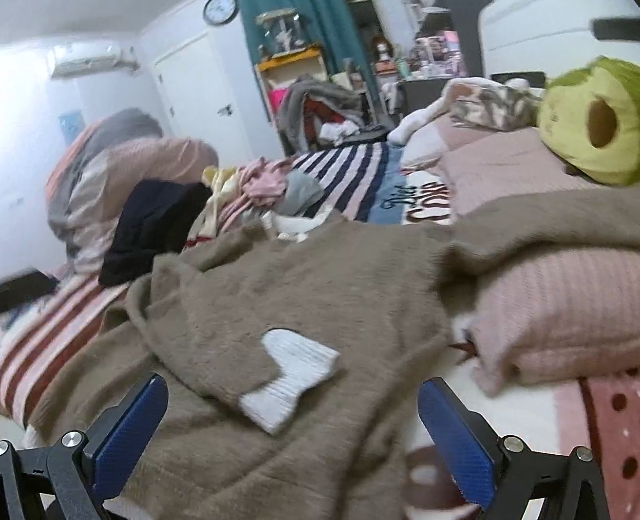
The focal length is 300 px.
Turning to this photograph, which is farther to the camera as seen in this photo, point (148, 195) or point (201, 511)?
point (148, 195)

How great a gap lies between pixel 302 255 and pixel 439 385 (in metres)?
0.369

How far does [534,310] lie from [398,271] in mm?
196

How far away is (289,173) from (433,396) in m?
0.668

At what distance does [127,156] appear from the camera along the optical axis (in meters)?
0.709

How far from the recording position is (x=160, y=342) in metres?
0.303

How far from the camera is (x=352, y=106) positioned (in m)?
2.007

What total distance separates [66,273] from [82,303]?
44.7 cm

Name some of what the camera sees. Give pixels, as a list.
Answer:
- folded pink ribbed knit [581, 309]

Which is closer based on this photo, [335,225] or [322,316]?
[322,316]

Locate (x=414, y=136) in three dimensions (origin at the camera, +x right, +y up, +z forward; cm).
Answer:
(33.3, 43.1, 94.2)

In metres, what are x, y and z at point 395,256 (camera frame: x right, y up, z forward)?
(0.101, 0.005, 0.393)

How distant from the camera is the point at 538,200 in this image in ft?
0.849

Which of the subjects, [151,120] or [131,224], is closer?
[131,224]

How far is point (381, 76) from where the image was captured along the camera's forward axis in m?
2.508

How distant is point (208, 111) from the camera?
3.014 metres

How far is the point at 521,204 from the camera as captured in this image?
0.895 ft

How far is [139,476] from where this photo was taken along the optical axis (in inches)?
6.68
